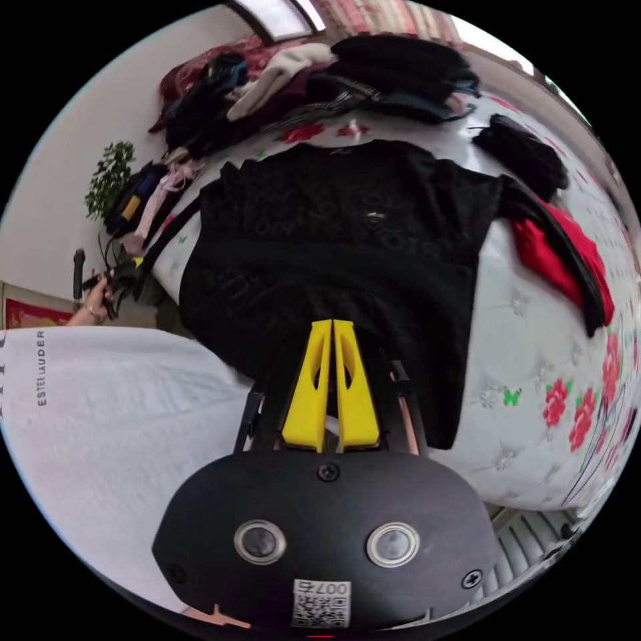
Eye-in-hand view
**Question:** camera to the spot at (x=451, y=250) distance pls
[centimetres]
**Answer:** 21

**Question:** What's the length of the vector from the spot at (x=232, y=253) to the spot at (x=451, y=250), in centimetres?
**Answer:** 36

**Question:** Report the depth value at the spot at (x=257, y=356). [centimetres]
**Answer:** 27

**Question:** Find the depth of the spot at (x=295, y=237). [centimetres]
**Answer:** 29

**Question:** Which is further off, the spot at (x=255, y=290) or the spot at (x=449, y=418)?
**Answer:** spot at (x=255, y=290)

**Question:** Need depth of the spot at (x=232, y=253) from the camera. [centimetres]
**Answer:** 31

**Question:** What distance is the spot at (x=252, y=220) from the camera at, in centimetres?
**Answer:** 32

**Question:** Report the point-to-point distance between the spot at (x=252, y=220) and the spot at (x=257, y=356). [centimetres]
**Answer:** 26

